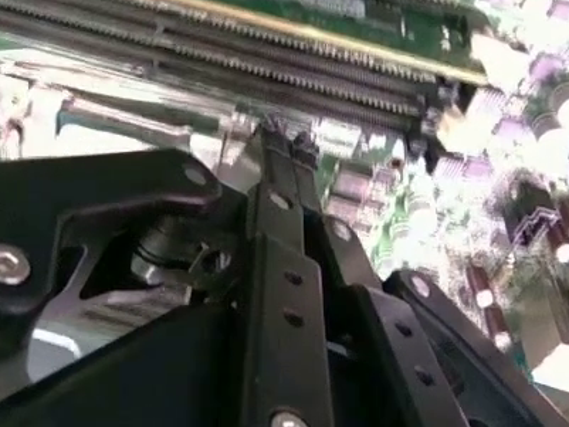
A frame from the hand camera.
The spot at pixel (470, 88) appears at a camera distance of 13.2cm.
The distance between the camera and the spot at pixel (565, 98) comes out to 14.4cm.
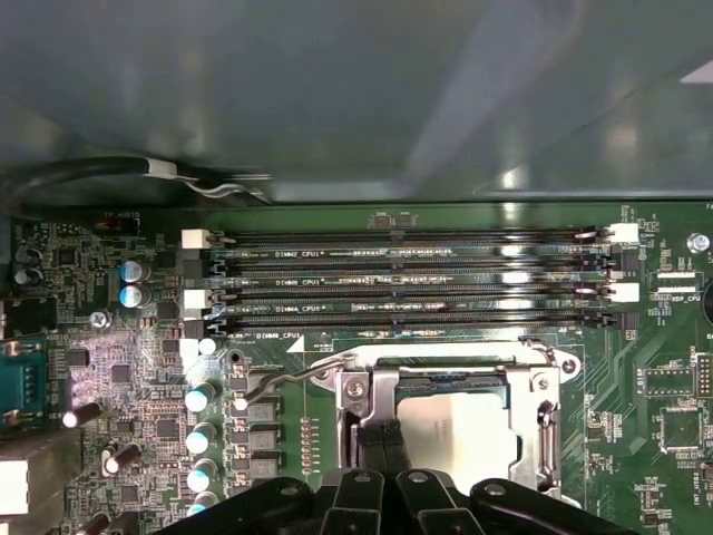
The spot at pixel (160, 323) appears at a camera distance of 16.4cm.
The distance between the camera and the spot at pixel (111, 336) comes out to 16.4cm.
